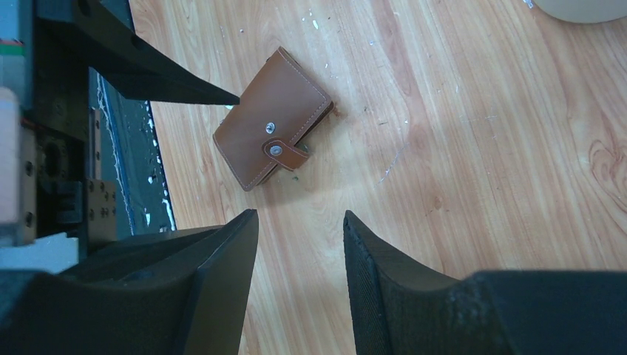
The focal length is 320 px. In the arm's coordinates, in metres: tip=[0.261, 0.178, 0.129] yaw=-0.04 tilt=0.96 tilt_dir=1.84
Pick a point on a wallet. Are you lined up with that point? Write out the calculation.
Wallet: at (286, 103)
Going straight down, the gripper lands at: (360, 203)
Gap right in the picture ≈ -0.054 m
Gap up in the picture ≈ 0.080 m
Picture right, in the arm's axes = (cos(yaw), sin(yaw)) = (cos(-0.04), sin(-0.04)) = (0.999, -0.040)
Picture up, in the arm's axes = (-sin(yaw), cos(yaw)) = (0.040, 0.999)
Move = gap right * picture right + gap up * picture up = -0.054 * (0.999, -0.040) + 0.080 * (0.040, 0.999) = (-0.051, 0.082) m
Target = tip + move = (0.261, 0.178) + (-0.051, 0.082) = (0.210, 0.260) m
Distance to move = sqrt((-0.051)^2 + 0.082^2) = 0.097 m
Lined up (within 0.02 m)? 0.097 >= 0.02, so no
